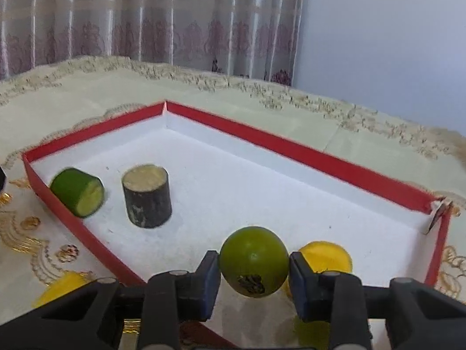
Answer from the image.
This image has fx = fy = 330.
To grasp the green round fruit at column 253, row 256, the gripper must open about 0.031 m.
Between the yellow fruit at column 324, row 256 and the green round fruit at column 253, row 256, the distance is 0.076 m.
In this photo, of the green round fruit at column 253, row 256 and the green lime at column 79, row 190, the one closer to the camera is the green round fruit.
